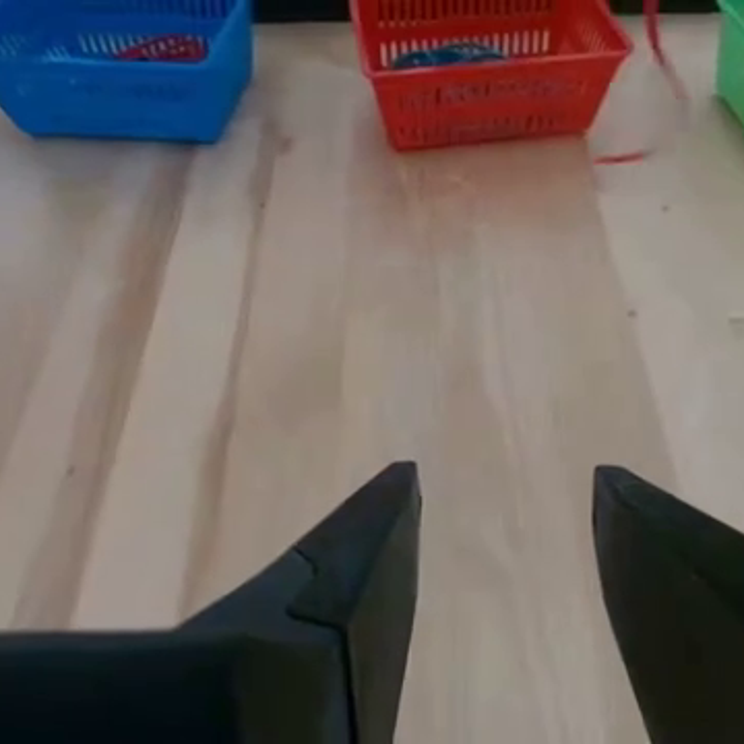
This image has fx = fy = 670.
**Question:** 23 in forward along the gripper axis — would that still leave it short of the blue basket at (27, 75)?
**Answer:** no

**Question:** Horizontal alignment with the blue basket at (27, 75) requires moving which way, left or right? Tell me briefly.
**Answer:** From what I can see, left.

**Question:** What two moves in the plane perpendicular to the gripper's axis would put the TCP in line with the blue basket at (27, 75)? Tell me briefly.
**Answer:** Shift 9.7 in left and 3.2 in up.

